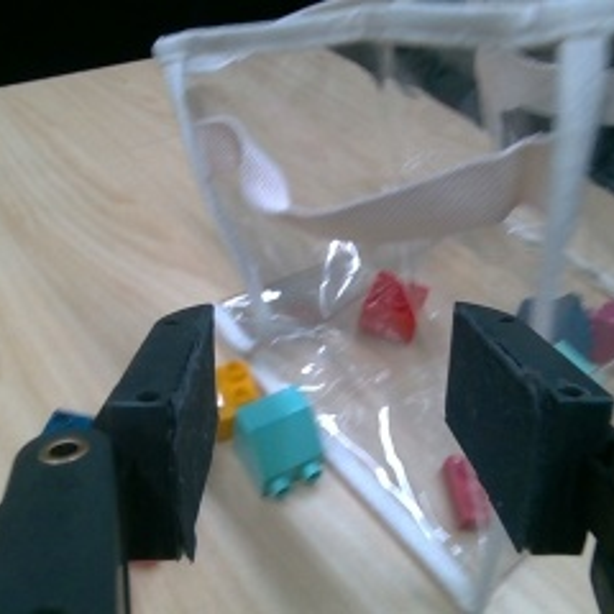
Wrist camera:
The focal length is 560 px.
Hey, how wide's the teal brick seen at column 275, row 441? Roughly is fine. about 35 millimeters
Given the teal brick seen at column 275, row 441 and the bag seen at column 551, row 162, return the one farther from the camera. the teal brick
